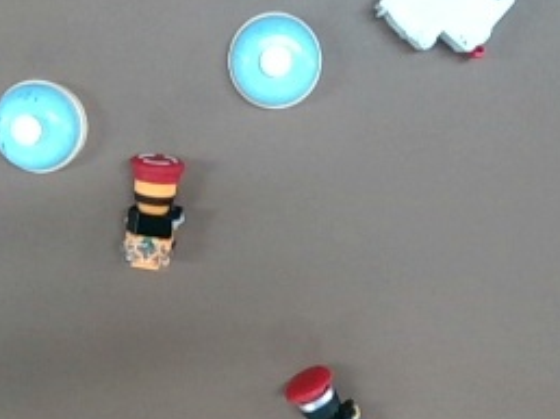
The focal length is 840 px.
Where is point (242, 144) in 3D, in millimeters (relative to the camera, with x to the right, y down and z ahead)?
(-27, -45, 598)

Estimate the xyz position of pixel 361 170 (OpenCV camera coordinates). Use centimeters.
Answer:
(5.7, -2.7, 60.0)

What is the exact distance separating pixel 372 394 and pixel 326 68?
241mm

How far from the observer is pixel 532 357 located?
0.623 metres

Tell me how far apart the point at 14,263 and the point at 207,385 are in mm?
169

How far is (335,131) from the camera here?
596 mm

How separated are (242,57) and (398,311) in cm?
21.4

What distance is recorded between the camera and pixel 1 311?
616 mm

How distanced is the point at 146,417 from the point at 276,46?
0.959 ft

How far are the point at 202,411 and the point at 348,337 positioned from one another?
4.88 inches

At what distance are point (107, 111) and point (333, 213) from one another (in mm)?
175

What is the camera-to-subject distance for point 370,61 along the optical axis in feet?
1.930

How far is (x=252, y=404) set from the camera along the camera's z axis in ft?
2.062

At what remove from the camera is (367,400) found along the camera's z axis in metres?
0.628

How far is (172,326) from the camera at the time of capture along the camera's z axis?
0.618 m

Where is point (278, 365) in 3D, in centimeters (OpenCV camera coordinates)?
(-0.1, 11.7, 62.3)

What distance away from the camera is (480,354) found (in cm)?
62.2

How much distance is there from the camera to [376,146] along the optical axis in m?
0.598
